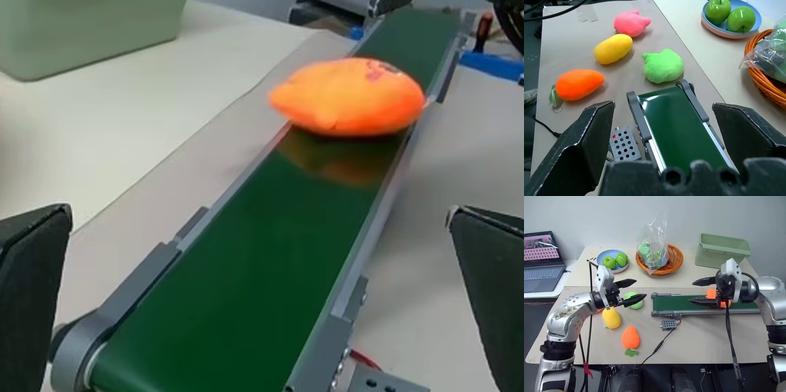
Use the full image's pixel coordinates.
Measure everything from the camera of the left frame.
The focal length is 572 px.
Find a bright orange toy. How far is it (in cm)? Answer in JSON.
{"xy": [344, 96], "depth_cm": 37.9}
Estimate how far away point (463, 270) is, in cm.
9.8
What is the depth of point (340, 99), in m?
0.380
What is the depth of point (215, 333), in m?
0.257
